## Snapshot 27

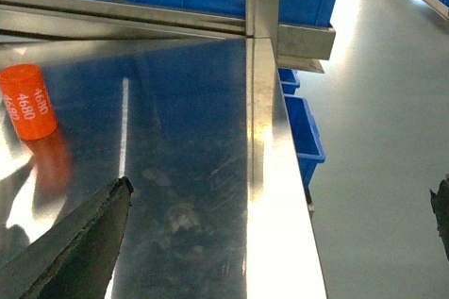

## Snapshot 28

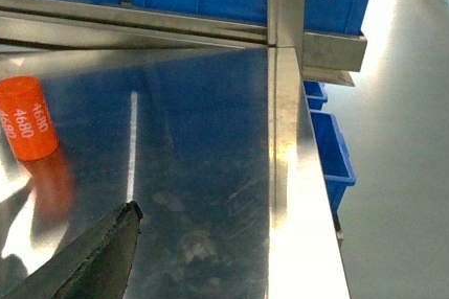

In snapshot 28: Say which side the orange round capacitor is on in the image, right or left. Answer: left
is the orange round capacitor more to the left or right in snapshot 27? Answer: left
